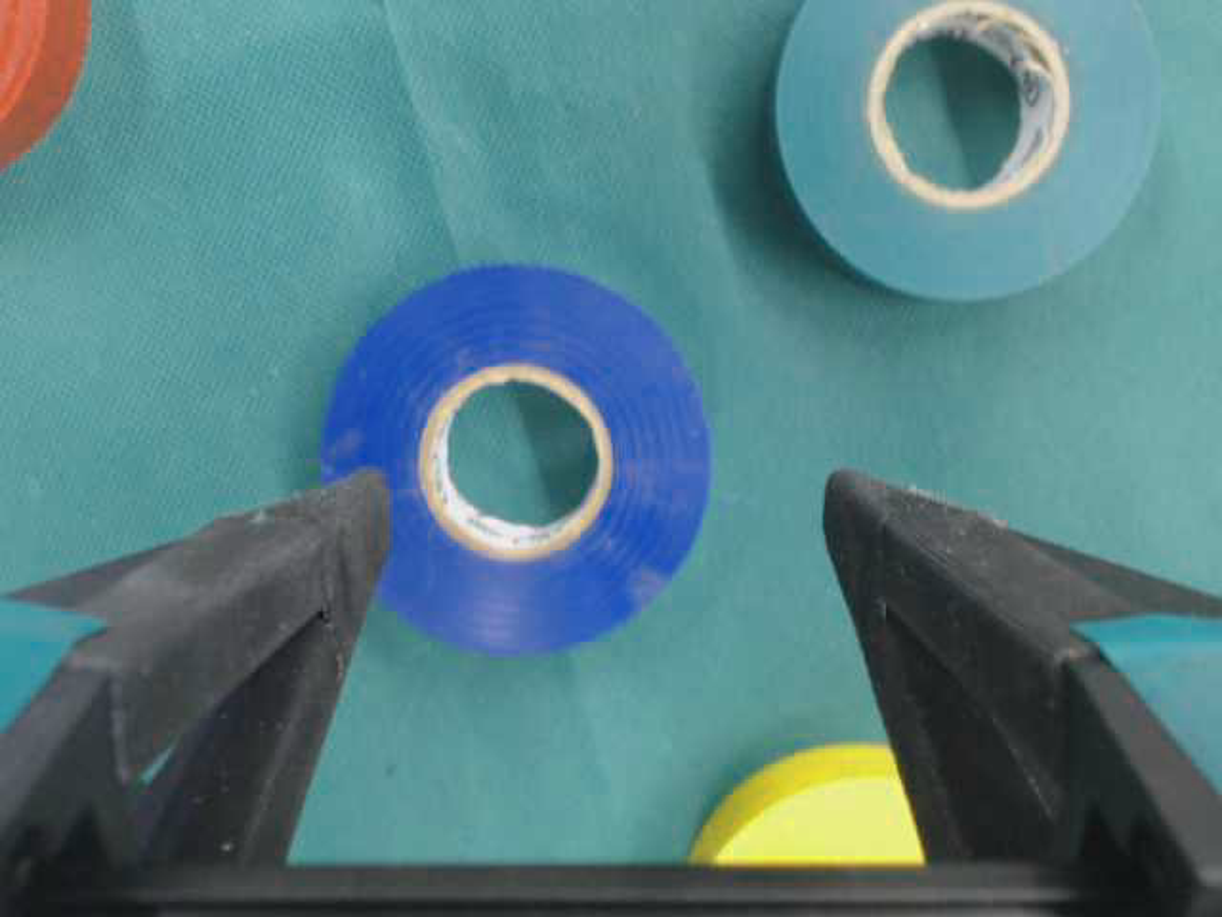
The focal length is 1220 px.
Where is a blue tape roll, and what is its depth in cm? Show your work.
Position in the image: (548, 323)
Endpoints: (440, 284), (603, 631)
Size in pixels = sqrt((603 - 440)**2 + (631 - 284)**2) = 383 px
Real size ~ 7.4 cm
Depth = focal length * real size / size in pixels = 1220 * 7.4 / 383 = 23.6 cm
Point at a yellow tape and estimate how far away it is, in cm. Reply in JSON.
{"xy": [829, 807], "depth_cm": 23.9}
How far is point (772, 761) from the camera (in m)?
0.257
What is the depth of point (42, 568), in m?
0.255
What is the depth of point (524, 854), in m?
0.261
